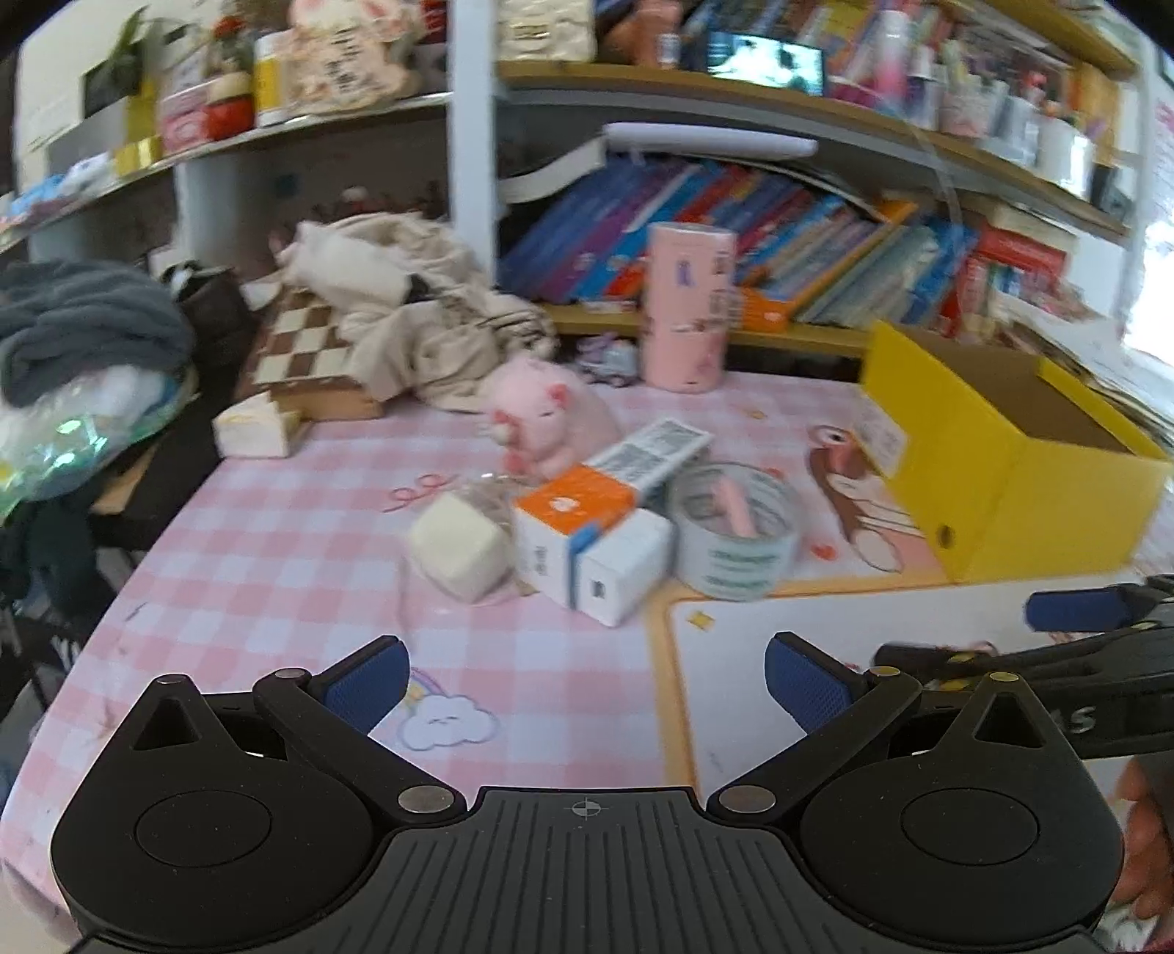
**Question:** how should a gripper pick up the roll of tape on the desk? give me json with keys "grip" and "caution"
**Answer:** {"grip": "close the jaws gently on the outer sides of the roll and lift straight up", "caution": "there's something pink inside the ring, so keep it level and avoid bumping the things beside it"}

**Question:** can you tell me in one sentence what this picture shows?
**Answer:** a black gripper faces a cluttered desk with a few small items in the middle, an open box to the right and crowded shelves behind.

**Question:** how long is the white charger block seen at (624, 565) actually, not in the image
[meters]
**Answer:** About 0.068 metres

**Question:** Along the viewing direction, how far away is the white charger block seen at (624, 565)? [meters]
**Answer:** About 0.274 metres

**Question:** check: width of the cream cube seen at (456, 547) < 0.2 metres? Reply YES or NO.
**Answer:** YES

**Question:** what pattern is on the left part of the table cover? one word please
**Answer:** checkered

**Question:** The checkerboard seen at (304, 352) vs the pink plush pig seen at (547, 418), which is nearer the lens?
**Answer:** The pink plush pig

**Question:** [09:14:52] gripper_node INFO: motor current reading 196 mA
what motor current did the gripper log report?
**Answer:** the log reported a motor current of 196 mA.

